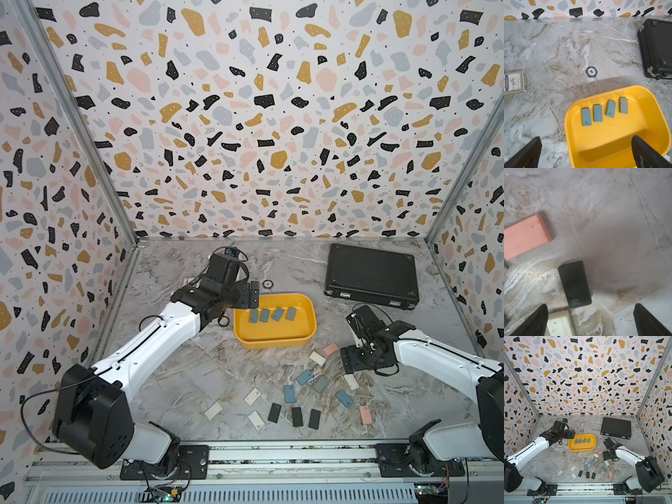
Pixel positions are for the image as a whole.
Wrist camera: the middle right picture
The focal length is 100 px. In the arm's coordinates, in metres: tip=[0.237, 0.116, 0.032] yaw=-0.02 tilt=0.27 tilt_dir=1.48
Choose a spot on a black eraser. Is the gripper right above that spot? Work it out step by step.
Black eraser: pixel (575, 284)
Spot straight below the gripper: (591, 300)
Offset right in the picture ≈ -0.016 m
Offset up in the picture ≈ 0.019 m
Picture right, in the arm's axes = (cos(yaw), sin(yaw)) = (cos(-0.02), sin(-0.02)) = (1.000, -0.020)
Picture up, in the arm's axes = (-sin(yaw), cos(yaw)) = (0.020, 1.000)
Move = offset right × picture right + offset up × picture up = -0.016 × (1.000, -0.020) + 0.019 × (0.020, 1.000) = (-0.016, 0.019) m
New position = tip + move = (0.237, 0.116) + (-0.016, 0.019) = (0.221, 0.135) m
Distance to move = √((-0.016)² + 0.019²) = 0.025 m
Lined up (within 0.02 m)? 0.025 ≥ 0.02, so no
